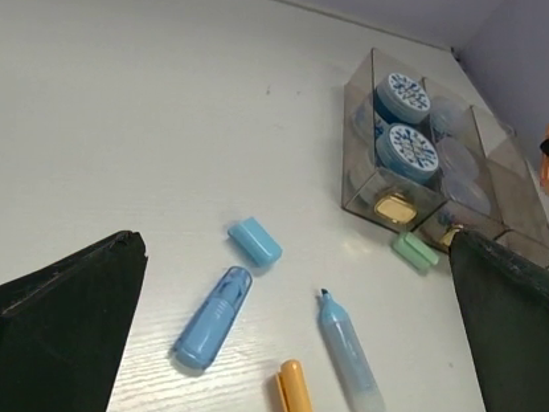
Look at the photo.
If I'm looking through this camera, how far away is pixel column 343, row 329, in cm? Tell me briefly.
Answer:
It's 39.7 cm away.
If I'm looking through this camera, how far away is pixel column 450, row 277, in cm? Tell me briefly.
Answer:
It's 52.0 cm away.
If I'm looking through this camera, how far away is pixel column 15, row 159, in cm? Tell me briefly.
Answer:
It's 37.3 cm away.
